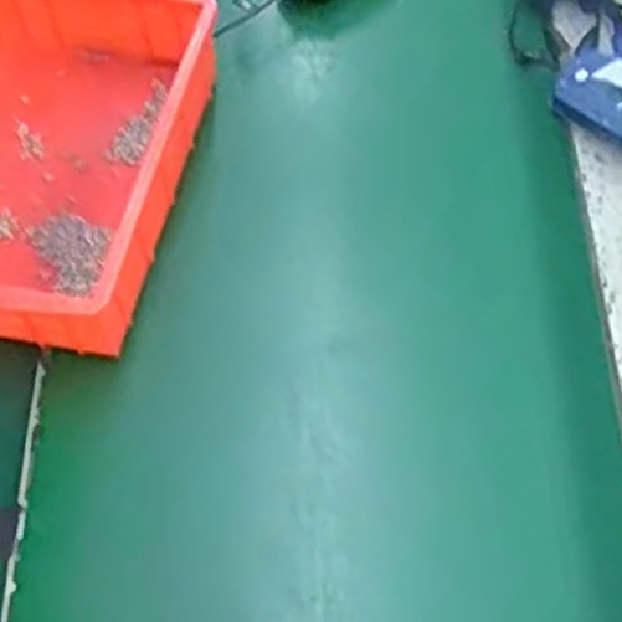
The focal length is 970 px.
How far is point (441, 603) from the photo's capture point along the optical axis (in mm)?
595

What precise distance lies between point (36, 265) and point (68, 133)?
5.99 inches

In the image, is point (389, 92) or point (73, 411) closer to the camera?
point (73, 411)

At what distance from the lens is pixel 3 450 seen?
65.8cm

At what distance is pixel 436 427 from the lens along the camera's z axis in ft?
2.173

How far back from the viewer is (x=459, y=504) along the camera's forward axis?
0.630 m

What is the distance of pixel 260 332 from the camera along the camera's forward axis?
70.8cm

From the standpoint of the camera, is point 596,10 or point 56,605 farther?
point 596,10

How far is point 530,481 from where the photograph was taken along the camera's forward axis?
0.628 metres

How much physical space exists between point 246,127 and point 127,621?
38.6cm

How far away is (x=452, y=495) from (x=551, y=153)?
29.9 cm

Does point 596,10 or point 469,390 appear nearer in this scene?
point 469,390

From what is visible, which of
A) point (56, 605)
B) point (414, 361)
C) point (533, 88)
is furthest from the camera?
point (533, 88)

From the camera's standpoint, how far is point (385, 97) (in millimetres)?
807

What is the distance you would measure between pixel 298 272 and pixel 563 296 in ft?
0.646

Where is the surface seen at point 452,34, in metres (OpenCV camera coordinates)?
(0.122, -0.238, 0.826)

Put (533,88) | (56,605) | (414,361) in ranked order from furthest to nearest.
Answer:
(533,88) > (414,361) > (56,605)

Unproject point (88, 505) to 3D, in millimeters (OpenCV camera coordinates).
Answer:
(-146, 128, 648)

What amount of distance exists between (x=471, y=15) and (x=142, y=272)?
0.368 meters

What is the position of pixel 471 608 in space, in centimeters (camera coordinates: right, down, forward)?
(9.8, 18.3, 58.9)

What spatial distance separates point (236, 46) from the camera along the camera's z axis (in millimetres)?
809

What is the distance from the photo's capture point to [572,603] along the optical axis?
0.582 metres

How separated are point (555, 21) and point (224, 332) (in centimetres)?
39.4
